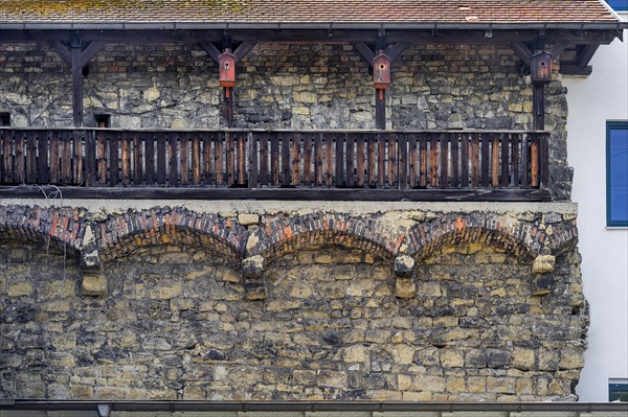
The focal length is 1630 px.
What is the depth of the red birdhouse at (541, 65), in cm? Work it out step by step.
Edges: (541, 51), (540, 83)
Actual size ~ 38.1 cm
Size in pixels = sqrt((541 - 540)**2 + (83 - 51)**2) = 32 px
Distance = focal length * actual size / size in pixels = 1630 * 38.1 / 32 = 1940.7 cm
